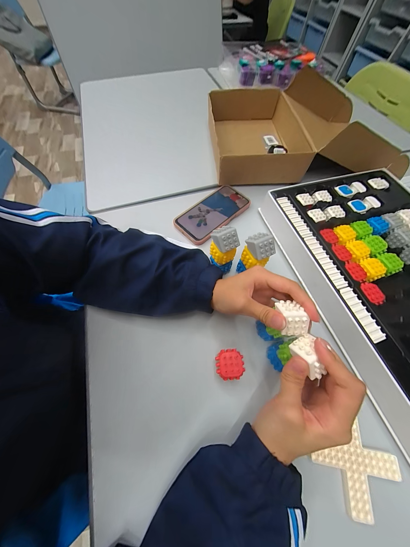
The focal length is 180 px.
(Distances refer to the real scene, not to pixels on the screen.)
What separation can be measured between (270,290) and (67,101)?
2.84m

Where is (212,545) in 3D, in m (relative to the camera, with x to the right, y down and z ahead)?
(0.006, 0.228, 0.148)

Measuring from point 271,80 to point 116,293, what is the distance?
854mm

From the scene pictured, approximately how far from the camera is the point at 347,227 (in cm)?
32.7

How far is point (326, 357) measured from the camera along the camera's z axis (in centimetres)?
16.7

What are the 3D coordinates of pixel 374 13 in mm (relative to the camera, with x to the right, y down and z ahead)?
(1088, -1666, 1132)

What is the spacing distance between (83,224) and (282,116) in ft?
2.05

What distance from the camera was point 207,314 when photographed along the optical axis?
291 mm

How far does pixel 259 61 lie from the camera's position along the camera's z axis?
2.007ft

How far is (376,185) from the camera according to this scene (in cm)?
37.2

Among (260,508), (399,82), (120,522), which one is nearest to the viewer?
(260,508)

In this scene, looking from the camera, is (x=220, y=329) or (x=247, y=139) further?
(x=247, y=139)

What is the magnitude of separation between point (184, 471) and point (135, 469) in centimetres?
6.8

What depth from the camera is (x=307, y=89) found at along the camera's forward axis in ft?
1.56

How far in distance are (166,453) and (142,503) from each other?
47mm

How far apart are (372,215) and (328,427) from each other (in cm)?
37.8

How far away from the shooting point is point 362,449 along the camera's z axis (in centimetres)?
21.7

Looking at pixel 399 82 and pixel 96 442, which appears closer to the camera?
pixel 96 442

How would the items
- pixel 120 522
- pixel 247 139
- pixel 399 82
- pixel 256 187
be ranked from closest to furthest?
pixel 120 522 < pixel 256 187 < pixel 247 139 < pixel 399 82

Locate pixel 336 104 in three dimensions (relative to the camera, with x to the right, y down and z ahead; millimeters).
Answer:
(385, -497, 518)

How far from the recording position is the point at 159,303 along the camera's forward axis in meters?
0.26

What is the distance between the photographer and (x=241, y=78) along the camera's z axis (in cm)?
58.4

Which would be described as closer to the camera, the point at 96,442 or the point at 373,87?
the point at 96,442
